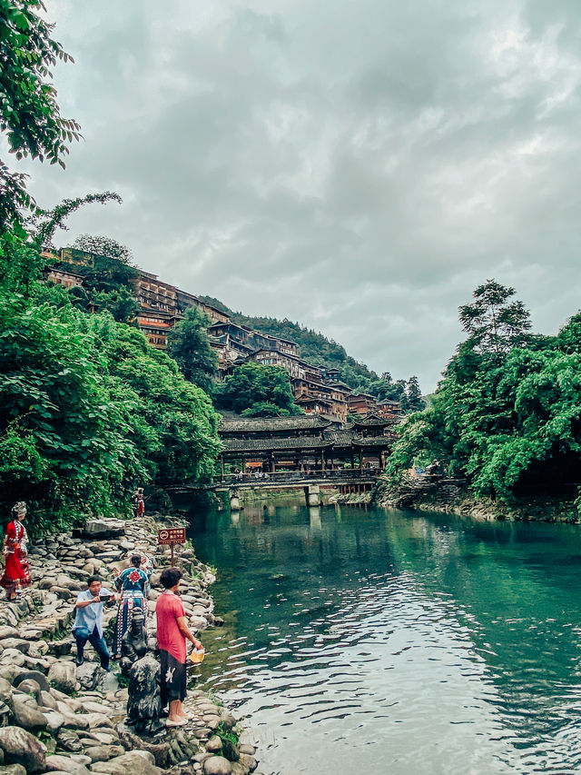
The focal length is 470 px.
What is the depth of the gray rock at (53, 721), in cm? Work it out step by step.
Edges: (49, 711), (55, 733)
Actual size ≈ 27.2 cm
Size in pixels = √((55 − 49)² + (733 − 711)²) = 23 px
Distance = focal length × actual size ÷ size in pixels = 470 × 27.2 ÷ 23 = 555.8 cm
